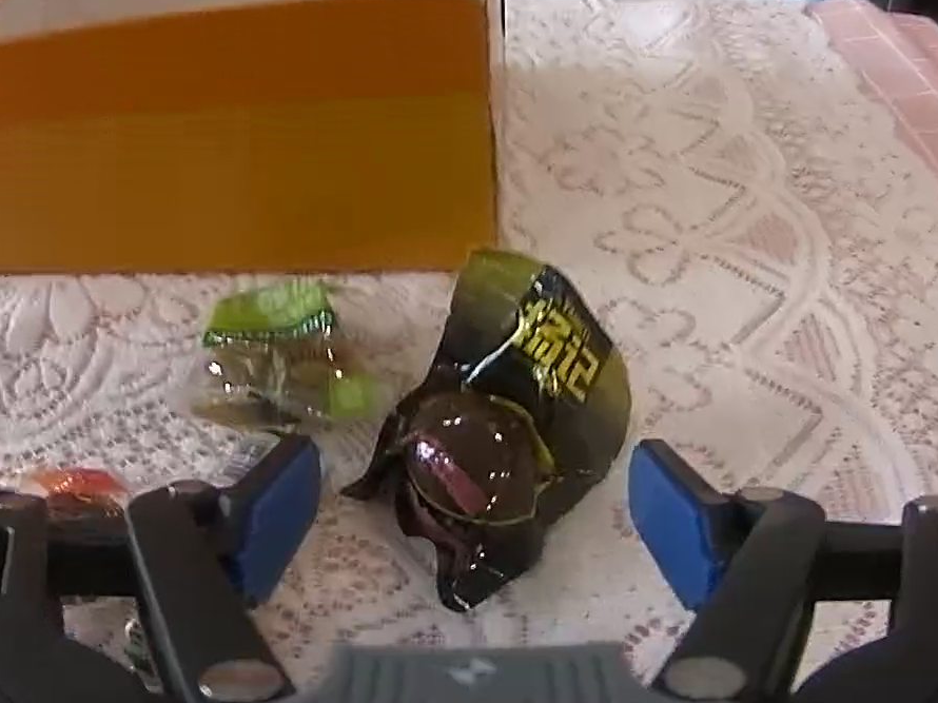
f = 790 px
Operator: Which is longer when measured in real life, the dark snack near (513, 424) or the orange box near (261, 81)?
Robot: the orange box
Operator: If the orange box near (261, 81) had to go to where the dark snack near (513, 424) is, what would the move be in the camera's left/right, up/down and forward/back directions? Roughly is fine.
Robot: 9 cm right / 11 cm down / 5 cm back
